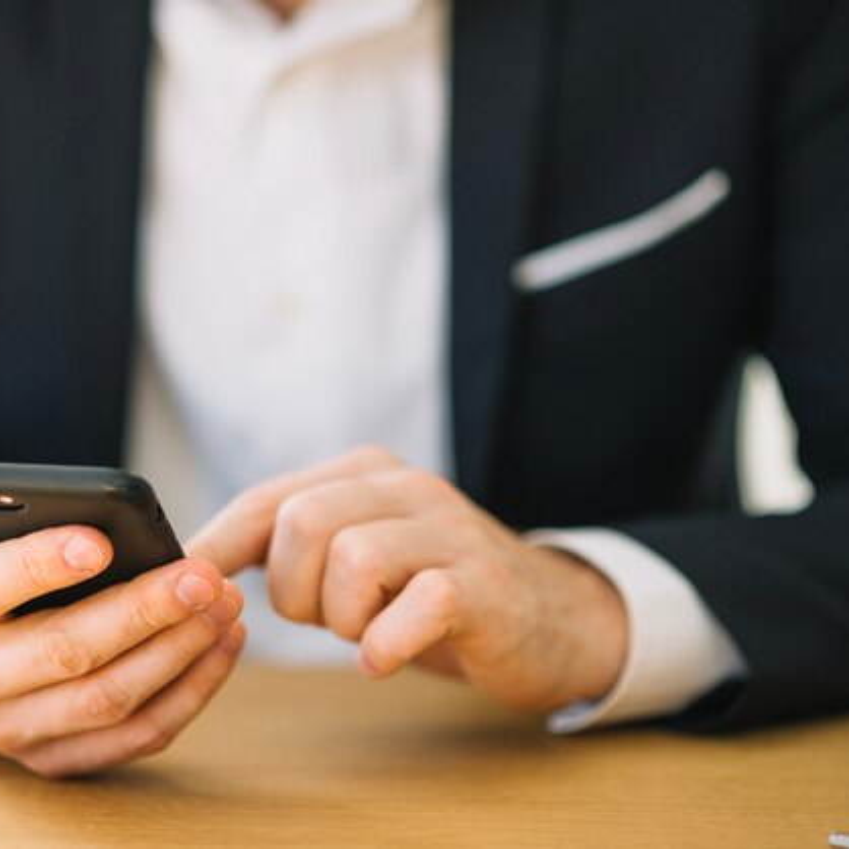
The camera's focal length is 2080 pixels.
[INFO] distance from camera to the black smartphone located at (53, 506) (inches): 22.7
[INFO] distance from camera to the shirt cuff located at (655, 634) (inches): 27.8
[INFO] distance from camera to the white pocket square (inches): 34.5
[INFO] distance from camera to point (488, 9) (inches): 34.4
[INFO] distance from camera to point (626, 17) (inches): 34.5
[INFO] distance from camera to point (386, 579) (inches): 26.0
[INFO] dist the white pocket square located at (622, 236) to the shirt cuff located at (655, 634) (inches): 9.0
